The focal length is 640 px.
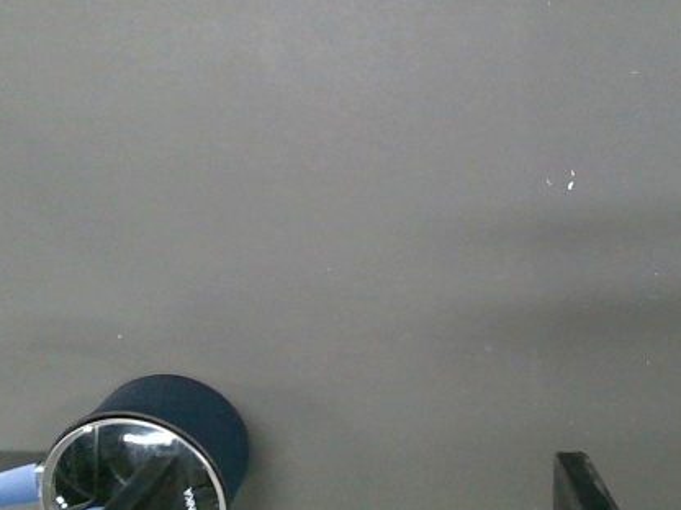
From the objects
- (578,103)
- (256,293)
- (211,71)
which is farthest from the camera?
(256,293)

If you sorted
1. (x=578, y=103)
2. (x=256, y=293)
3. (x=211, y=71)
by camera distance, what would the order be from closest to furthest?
(x=578, y=103)
(x=211, y=71)
(x=256, y=293)

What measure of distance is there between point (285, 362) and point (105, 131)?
0.867 ft

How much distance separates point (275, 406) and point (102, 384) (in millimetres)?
176

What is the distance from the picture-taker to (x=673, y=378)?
0.555 meters

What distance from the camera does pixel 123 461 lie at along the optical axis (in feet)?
1.980

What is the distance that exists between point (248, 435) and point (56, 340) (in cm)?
20.9

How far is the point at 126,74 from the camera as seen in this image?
56.6 centimetres

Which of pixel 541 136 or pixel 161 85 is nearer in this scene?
pixel 541 136

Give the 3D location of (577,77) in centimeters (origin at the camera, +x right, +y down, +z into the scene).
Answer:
(19.3, -14.6, 50.1)

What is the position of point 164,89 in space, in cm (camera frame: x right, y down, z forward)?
(-15.0, -14.3, 56.3)

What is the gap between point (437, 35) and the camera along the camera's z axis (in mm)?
511

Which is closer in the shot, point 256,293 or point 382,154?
point 382,154

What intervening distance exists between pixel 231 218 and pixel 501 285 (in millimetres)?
251

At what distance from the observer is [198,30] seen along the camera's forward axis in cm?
54.4

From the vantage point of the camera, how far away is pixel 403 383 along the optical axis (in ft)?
1.981

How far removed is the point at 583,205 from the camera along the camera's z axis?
0.528 m

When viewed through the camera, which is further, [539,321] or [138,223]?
[138,223]

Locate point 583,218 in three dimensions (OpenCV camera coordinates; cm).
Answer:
(21.1, -3.2, 53.1)

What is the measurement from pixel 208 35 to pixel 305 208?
165 millimetres

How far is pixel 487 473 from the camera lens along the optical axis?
61.5 cm

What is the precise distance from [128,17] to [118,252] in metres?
0.209

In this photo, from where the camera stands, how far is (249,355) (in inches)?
24.51
